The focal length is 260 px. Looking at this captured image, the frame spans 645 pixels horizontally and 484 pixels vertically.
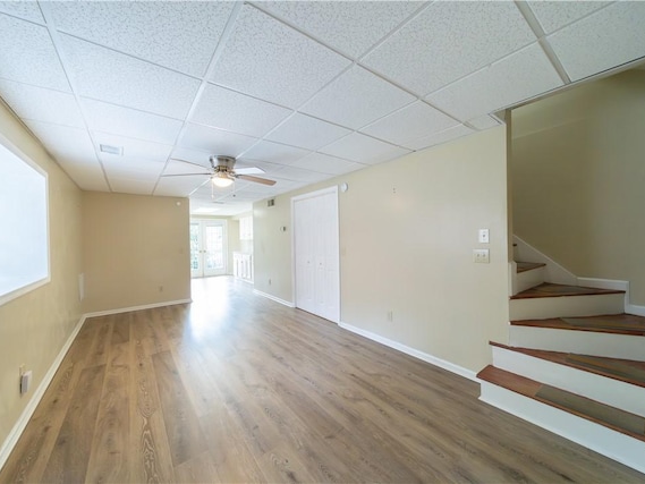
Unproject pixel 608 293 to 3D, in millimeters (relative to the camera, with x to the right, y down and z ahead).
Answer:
(2688, 481, 2470)

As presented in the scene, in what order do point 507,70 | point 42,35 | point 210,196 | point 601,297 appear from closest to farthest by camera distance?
point 42,35, point 507,70, point 601,297, point 210,196

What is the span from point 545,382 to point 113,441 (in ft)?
10.5

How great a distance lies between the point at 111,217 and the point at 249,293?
3295 mm

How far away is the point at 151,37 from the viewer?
1178 mm

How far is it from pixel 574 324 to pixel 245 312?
14.8 feet

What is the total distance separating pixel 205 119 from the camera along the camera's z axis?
2001mm

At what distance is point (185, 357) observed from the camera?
2.93 m

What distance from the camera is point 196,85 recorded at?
5.16 ft

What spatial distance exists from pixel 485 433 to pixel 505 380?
525 mm

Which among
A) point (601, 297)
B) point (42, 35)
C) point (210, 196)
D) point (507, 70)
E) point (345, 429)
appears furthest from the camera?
point (210, 196)

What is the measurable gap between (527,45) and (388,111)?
848 millimetres

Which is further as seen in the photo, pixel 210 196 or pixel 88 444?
pixel 210 196

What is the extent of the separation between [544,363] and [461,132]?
2.07m

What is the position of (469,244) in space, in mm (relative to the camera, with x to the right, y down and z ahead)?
(1448, 23, 2555)

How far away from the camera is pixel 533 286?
2846 mm

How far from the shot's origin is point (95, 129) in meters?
2.12

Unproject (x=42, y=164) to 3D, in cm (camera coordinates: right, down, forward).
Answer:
(-271, -74, 240)

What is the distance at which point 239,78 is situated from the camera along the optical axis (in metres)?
1.52

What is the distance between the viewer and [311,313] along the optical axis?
4.77m

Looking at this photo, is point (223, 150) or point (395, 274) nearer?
point (223, 150)

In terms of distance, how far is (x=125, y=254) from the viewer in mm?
4921

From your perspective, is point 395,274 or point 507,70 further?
point 395,274
